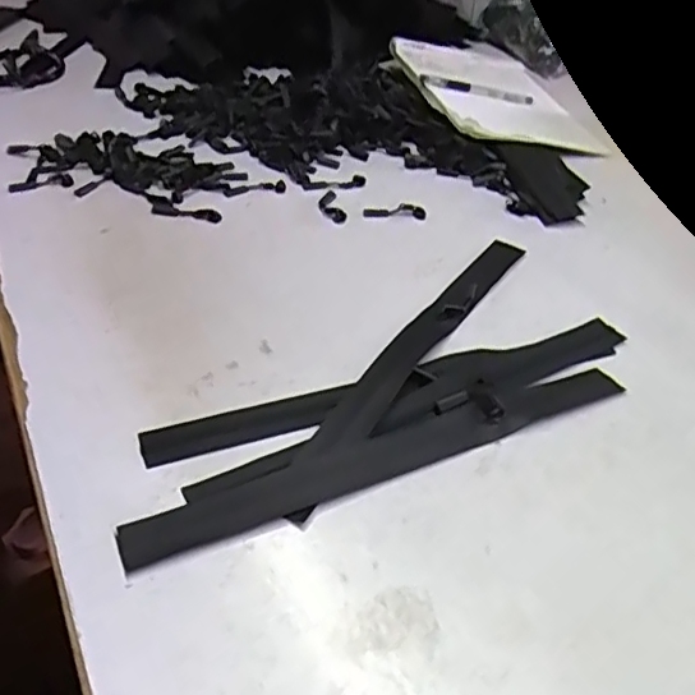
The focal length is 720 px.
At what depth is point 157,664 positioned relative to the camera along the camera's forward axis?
0.352 meters

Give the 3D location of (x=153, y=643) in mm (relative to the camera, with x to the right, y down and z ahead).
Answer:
(-97, 148, 360)

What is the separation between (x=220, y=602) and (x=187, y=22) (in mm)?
854

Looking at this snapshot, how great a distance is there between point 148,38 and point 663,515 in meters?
0.777

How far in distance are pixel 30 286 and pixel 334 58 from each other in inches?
19.46

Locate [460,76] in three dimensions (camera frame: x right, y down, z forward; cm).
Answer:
(13.8, -33.2, 88.0)

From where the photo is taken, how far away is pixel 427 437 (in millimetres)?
469

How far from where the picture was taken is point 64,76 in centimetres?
85.9

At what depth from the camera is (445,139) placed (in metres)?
0.756

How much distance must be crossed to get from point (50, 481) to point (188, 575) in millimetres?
114

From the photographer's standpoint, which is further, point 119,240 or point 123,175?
point 123,175

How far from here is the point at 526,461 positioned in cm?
46.4

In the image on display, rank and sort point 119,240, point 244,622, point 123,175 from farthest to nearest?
point 123,175, point 119,240, point 244,622

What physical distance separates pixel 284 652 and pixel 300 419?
15.6 centimetres

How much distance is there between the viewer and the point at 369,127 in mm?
780

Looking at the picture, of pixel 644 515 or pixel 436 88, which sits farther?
pixel 436 88

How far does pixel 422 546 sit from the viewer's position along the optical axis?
415 millimetres

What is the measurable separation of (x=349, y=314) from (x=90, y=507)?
238 mm

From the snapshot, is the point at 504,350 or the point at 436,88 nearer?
the point at 504,350

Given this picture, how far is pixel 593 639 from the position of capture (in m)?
0.372

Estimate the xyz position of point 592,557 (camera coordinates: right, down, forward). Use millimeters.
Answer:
(139, 119, 408)

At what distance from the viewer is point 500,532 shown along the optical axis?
0.423 meters

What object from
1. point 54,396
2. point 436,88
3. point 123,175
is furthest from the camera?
point 436,88
